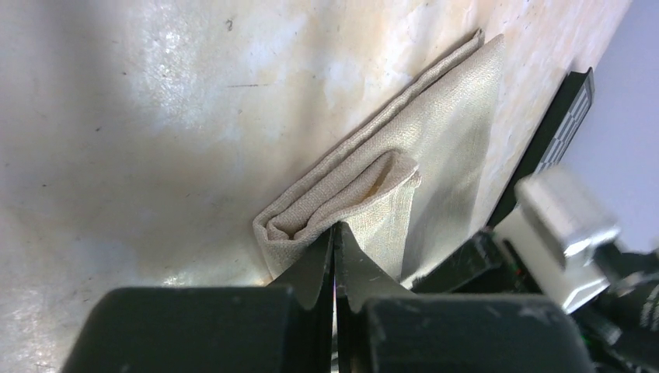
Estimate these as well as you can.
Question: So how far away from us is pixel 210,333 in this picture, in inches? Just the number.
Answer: 1.2

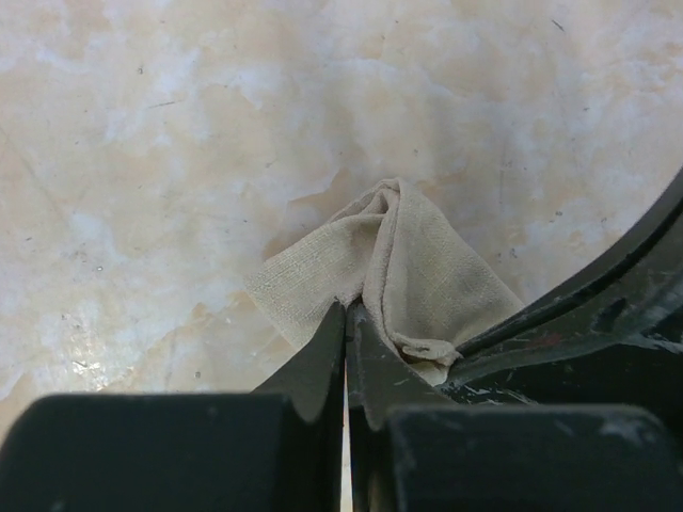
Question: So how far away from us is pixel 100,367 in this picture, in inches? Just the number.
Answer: 7.2

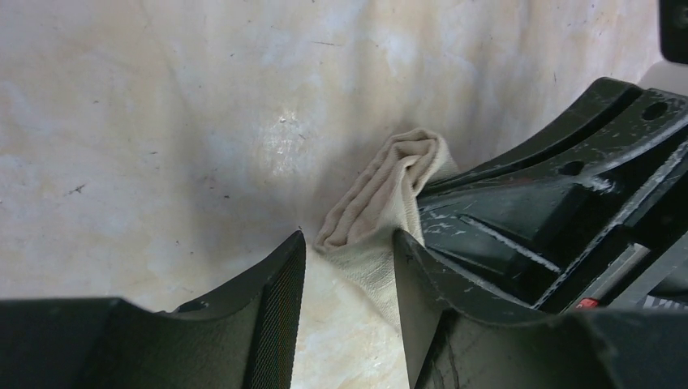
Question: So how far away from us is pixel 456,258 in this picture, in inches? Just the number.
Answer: 6.3

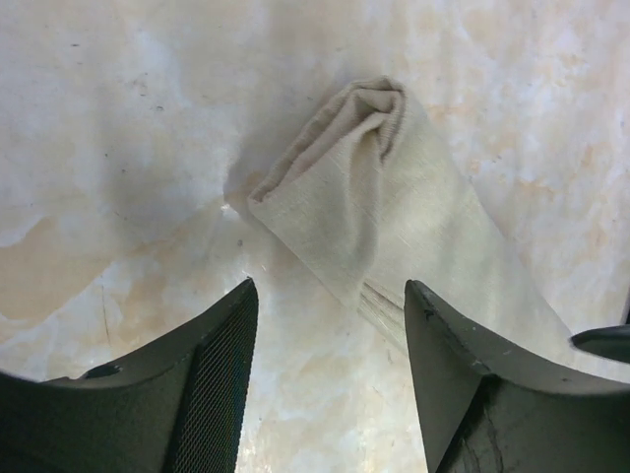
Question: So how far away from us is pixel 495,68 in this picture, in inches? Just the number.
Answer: 9.2

